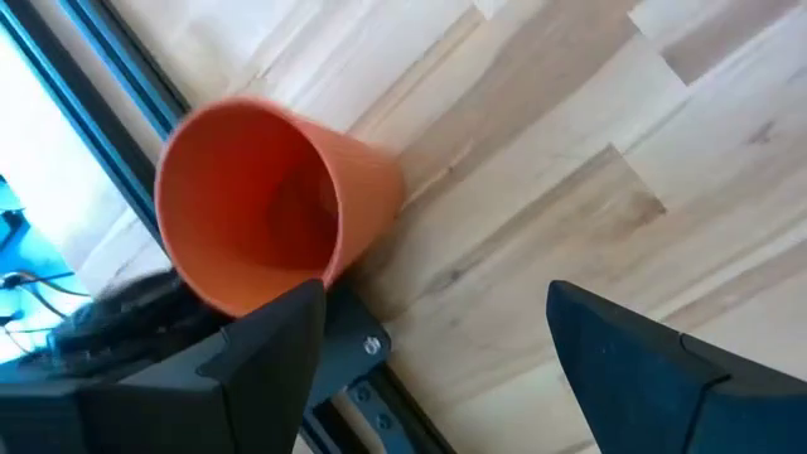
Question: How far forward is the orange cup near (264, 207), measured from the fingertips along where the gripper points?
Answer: 118 millimetres

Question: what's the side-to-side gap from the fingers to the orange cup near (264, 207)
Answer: left by 89 millimetres

